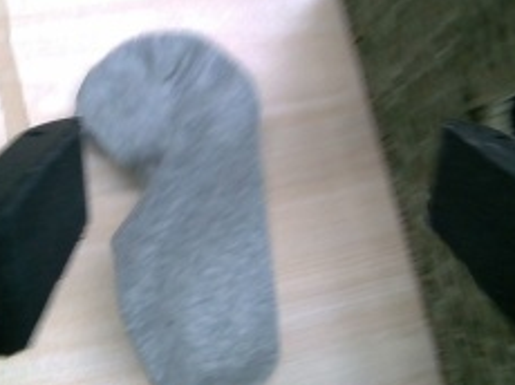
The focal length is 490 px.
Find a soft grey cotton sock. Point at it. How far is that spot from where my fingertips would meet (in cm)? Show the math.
Where the fingertips would meet: pixel (269, 158), depth ≈ 11.2 cm
Soft grey cotton sock: pixel (169, 104), depth ≈ 20.6 cm
Forward = object depth - fingertip depth = 20.6 - 11.2 = 9.4 cm
Right of the fingertips ≈ -3.4 cm
Down from the fingertips ≈ -2.2 cm
Total distance = √(forward² + right² + down²) = √(9.4² + (-3.4)² + (-2.2)²) = 10.2 cm
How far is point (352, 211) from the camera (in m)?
0.211
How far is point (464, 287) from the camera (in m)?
0.177
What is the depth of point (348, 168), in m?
0.214
